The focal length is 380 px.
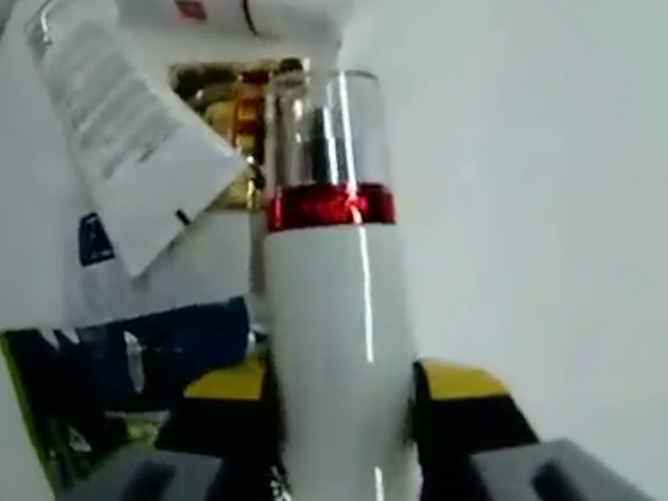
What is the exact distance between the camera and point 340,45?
0.467 ft

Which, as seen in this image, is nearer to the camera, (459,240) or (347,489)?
(347,489)

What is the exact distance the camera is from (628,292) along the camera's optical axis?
13.0cm

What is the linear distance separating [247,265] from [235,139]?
0.162ft

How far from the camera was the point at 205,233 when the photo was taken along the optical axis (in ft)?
0.45

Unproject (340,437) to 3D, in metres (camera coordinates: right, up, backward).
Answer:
(0.001, -0.050, -0.090)

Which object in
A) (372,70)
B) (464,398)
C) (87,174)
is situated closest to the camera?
(464,398)

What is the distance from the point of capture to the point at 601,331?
0.13 metres

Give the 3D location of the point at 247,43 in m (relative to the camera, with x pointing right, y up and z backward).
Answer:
(-0.039, 0.090, -0.143)

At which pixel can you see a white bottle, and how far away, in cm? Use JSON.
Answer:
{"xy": [331, 377], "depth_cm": 9.2}

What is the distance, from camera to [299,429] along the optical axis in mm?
93

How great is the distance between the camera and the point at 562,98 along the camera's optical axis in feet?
0.45

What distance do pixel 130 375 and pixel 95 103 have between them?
0.359 feet

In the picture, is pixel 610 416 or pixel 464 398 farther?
pixel 610 416

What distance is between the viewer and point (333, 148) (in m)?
0.10

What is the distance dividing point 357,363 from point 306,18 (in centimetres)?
12.5

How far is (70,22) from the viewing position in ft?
0.39

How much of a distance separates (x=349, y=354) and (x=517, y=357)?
7.9cm
